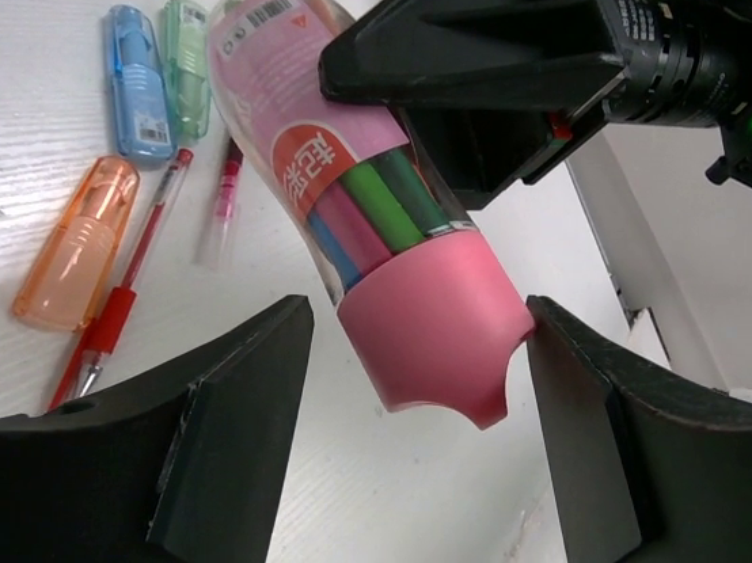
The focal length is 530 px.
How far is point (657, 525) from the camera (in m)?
0.066
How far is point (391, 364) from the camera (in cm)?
12.1
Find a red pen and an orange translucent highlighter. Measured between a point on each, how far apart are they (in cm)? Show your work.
Red pen: at (97, 345), depth ≈ 22.3 cm
Orange translucent highlighter: at (57, 300), depth ≈ 21.2 cm
Gap in the image plane ≈ 2.2 cm
Depth gap = 22.3 - 21.2 = 1.1 cm
Total distance = √(gap in the image plane² + depth gap²) = √(2.2² + 1.1²) = 2.5 cm
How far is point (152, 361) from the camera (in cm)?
24.6
